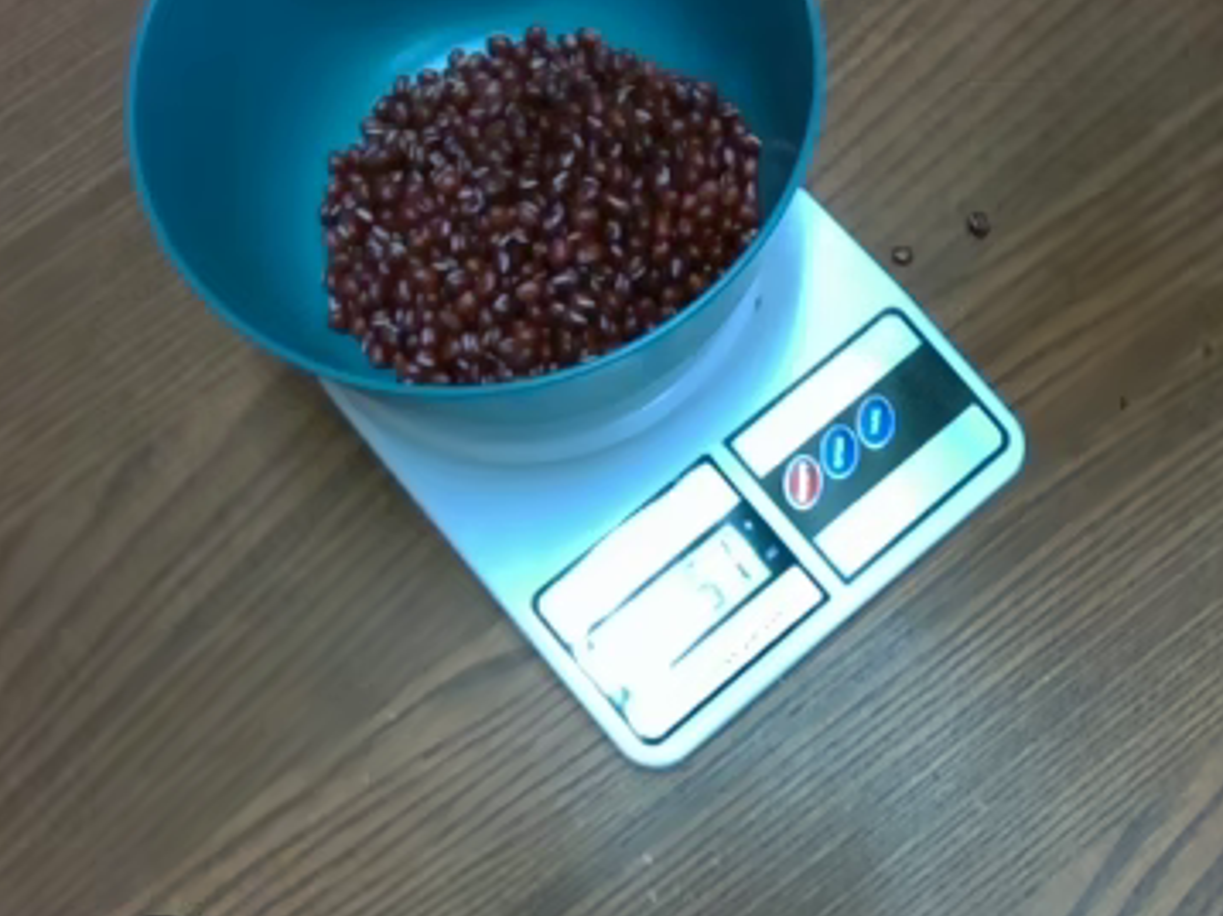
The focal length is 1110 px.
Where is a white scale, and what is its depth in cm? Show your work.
Location: (678, 531)
Edge pixels: (489, 586), (877, 267)
Size in pixels = √((877 − 489)² + (586 − 267)²) = 502 px
True size ≈ 15.2 cm
Depth = focal length × true size / size in pixels = 1110 × 15.2 / 502 = 33.6 cm
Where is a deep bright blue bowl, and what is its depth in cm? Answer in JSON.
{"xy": [268, 56], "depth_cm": 30.2}
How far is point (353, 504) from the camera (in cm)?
35.3
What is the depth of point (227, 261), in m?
0.279
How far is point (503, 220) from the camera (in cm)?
30.4
